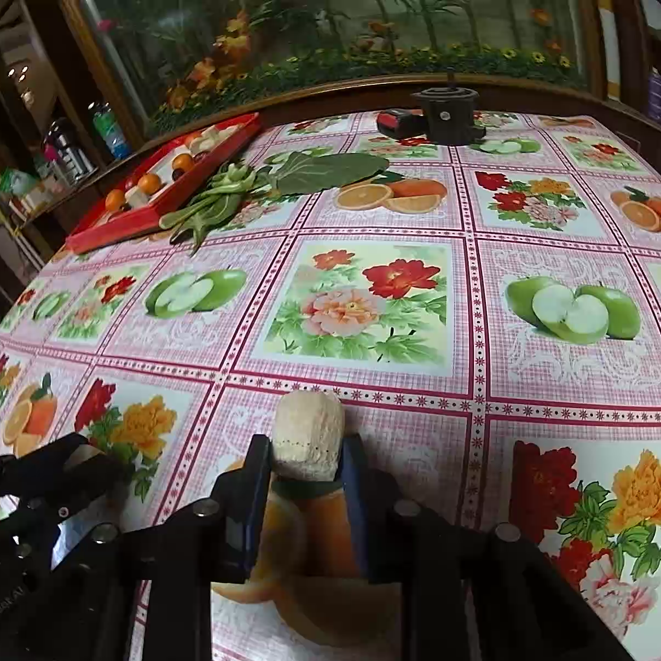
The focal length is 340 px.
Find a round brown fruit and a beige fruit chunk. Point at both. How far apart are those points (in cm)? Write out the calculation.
Round brown fruit: at (116, 201), depth: about 39.0 cm
Beige fruit chunk: at (308, 425), depth: about 11.0 cm
Offset in the image plane: about 36.7 cm
Depth offset = 39.0 - 11.0 = 28.0 cm
Total distance = sqrt(offset in the image plane^2 + depth offset^2) = sqrt(36.7^2 + 28.0^2) = 46.2 cm
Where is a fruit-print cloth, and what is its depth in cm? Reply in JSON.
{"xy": [560, 448], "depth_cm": 9.9}
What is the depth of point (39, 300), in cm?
33.2
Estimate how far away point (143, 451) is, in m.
0.152
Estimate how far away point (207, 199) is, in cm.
29.2
